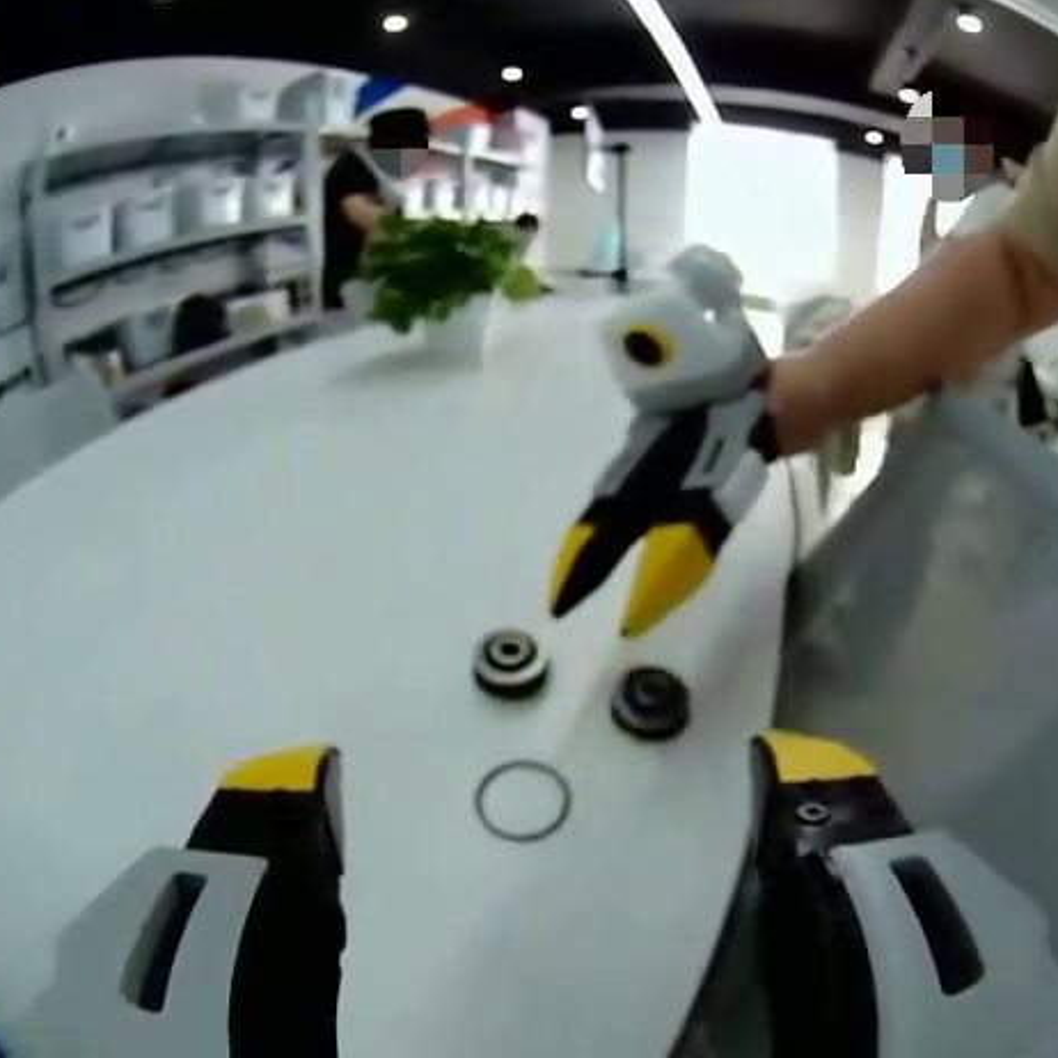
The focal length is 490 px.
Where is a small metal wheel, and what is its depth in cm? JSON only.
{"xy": [511, 669], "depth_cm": 25.3}
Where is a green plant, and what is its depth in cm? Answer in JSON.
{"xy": [424, 266], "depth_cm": 74.5}
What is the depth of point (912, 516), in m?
0.241
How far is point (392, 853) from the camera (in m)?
0.178
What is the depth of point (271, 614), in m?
0.309
